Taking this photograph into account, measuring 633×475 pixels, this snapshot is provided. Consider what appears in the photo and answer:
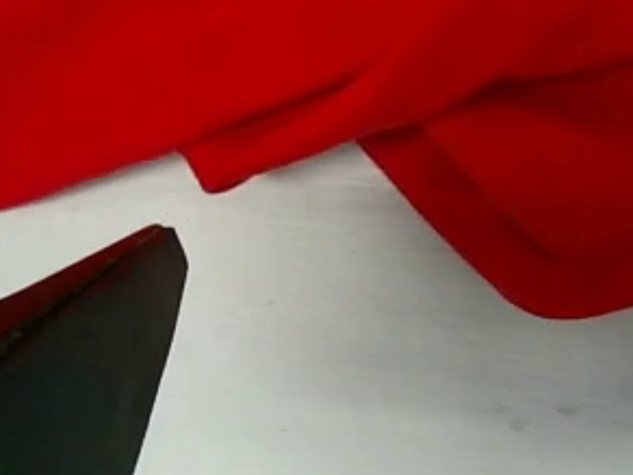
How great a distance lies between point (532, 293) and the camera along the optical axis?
22.9 centimetres

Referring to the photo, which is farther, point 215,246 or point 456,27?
point 215,246

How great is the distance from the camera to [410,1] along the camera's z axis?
208 mm

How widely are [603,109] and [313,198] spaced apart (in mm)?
89

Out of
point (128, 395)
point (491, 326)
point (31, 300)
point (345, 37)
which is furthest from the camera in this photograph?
point (491, 326)

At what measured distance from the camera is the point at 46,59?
0.25 metres

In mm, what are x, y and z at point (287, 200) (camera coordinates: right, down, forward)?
(-8, -11, 256)

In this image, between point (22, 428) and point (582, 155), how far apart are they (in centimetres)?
15.5

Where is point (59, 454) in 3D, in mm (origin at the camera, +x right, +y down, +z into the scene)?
(-31, 26, 111)

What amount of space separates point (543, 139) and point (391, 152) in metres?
0.04

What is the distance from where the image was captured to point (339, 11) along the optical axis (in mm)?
216

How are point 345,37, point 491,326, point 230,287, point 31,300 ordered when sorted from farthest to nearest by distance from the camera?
point 230,287 > point 491,326 > point 345,37 > point 31,300

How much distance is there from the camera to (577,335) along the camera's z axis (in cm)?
24.4

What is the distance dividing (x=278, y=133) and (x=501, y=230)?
65mm

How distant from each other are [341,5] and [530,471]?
0.507 ft

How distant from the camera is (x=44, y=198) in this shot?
0.28 m

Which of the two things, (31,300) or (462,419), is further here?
(462,419)

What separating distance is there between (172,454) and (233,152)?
123 millimetres

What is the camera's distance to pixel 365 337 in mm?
265

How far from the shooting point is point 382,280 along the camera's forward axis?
0.26 m

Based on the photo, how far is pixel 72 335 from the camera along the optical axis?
113 mm

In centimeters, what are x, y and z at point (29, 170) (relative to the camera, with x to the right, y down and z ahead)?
(-8.5, -2.1, 26.8)
